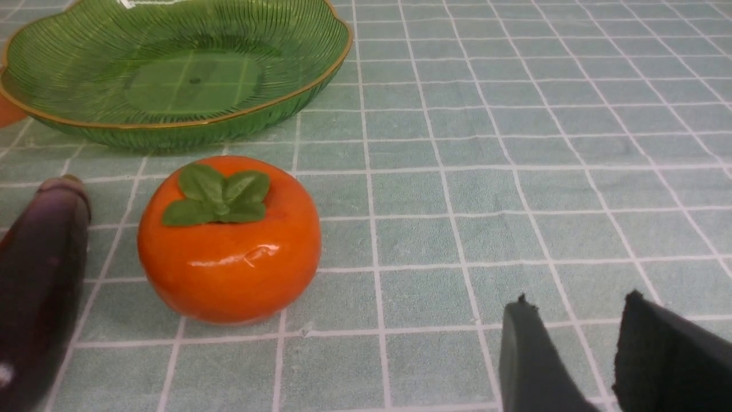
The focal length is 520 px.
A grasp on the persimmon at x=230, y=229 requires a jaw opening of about 8.0 centimetres.
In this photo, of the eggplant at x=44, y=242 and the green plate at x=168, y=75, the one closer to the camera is the eggplant.
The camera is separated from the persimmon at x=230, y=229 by 22.2 centimetres.
